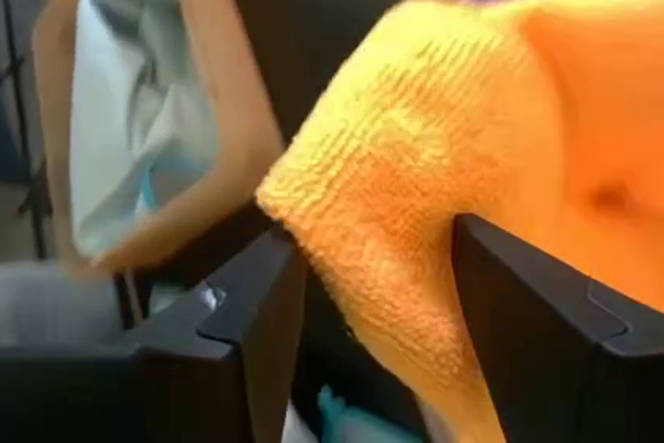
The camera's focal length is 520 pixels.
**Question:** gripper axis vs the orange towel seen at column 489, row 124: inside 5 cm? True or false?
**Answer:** True.

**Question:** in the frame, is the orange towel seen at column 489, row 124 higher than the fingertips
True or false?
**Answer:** True.

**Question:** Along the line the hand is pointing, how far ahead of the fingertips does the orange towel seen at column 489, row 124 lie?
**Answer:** About 1.0 cm.

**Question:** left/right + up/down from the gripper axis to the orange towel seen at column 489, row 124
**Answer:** Right: 2.0 cm, then up: 2.4 cm.

